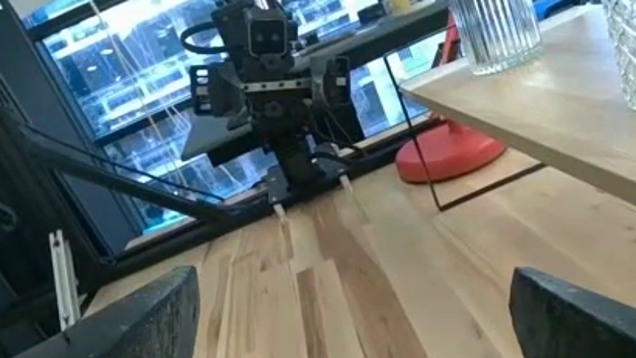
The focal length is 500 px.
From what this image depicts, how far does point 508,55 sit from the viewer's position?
1.332ft

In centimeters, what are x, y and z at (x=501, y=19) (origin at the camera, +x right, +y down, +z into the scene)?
(14.3, -12.4, 39.8)

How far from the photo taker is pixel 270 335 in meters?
0.460

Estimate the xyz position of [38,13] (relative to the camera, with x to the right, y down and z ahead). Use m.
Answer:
(-1.741, -1.029, 3.135)

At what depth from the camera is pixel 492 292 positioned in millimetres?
393

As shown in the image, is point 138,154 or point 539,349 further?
point 138,154

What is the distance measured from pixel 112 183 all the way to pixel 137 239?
137mm

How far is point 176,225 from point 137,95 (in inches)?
104.72

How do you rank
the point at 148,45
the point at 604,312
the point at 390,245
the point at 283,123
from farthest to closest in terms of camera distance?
the point at 148,45 > the point at 283,123 > the point at 390,245 > the point at 604,312

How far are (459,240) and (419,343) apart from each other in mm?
142

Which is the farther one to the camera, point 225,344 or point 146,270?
point 146,270

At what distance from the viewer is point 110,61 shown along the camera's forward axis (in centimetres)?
319.0

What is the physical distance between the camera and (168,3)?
3.112 m

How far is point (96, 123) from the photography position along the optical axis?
10.775 ft

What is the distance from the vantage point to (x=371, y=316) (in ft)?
1.402

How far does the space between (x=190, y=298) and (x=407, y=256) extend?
41.6cm

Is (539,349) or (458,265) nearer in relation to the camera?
(539,349)

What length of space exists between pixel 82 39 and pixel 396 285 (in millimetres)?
3258

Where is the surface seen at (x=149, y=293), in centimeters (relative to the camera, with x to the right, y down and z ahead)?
(-3.1, 2.1, 9.0)

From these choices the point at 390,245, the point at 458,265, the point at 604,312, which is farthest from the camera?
the point at 390,245

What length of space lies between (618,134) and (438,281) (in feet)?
0.790

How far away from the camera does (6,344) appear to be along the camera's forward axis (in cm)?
73.4

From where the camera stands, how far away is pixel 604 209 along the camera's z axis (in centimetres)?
43.6
